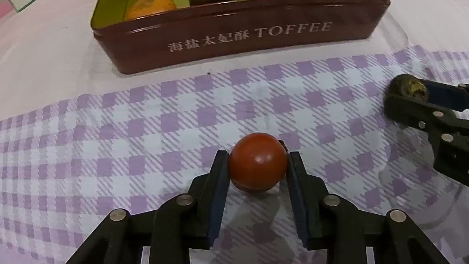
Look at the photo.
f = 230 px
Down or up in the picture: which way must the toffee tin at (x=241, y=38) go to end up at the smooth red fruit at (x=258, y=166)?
down

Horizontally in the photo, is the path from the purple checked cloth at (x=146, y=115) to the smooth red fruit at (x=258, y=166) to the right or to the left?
right

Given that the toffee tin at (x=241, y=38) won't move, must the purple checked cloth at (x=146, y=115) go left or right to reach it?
right

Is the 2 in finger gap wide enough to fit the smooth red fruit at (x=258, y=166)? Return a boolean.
true

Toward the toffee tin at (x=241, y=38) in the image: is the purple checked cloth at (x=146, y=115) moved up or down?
up

